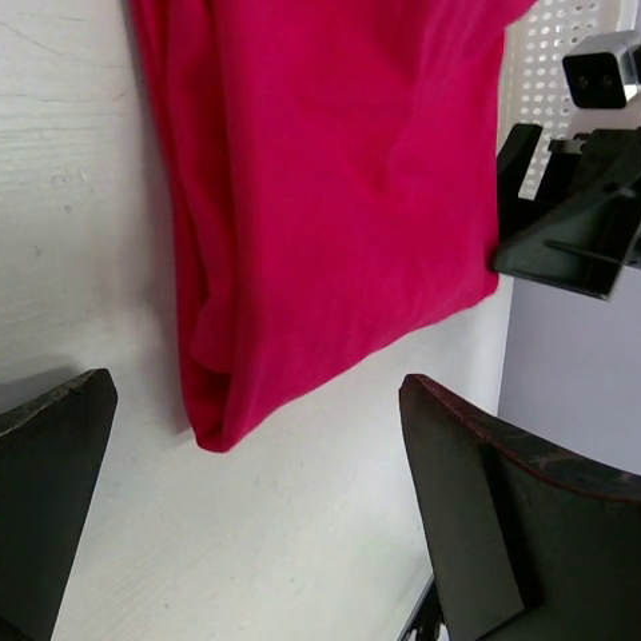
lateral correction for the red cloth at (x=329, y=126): Right.
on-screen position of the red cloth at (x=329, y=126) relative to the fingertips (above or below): Above.
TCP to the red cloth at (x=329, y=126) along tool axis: 8.9 centimeters.
